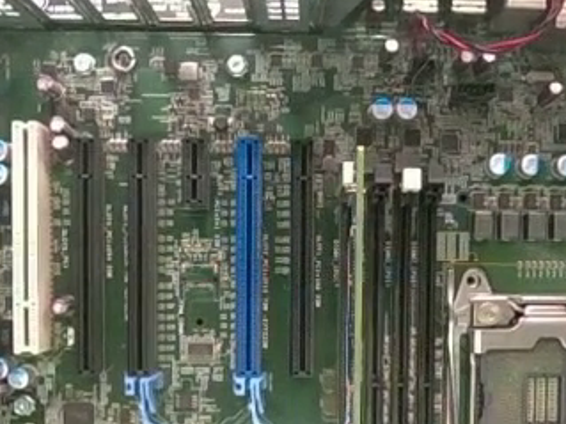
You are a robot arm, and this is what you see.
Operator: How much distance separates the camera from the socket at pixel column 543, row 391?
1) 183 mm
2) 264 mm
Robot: 2
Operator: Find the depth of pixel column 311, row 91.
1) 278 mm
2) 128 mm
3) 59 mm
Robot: 1
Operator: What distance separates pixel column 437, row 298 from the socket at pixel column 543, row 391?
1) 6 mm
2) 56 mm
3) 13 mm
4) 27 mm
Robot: 2
